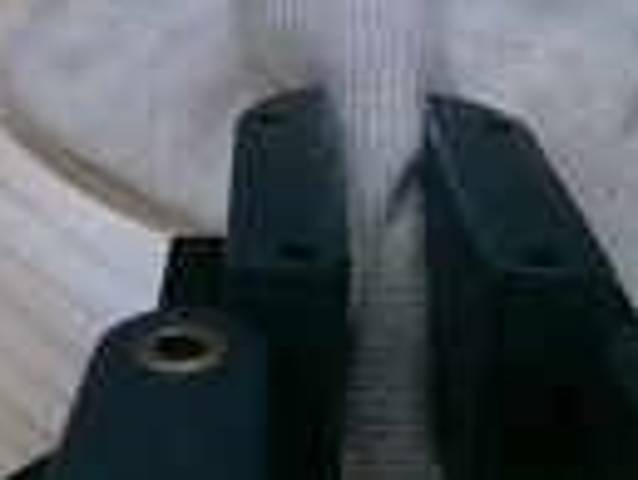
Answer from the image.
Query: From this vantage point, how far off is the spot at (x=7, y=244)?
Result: 17.3 cm.
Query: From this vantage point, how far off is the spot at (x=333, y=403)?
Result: 8.3 cm.
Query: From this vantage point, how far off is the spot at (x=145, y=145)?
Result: 17.5 cm.
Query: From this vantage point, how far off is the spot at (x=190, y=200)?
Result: 17.2 cm.
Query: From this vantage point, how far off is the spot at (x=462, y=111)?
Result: 11.8 cm.
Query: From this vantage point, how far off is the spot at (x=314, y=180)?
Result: 9.3 cm.
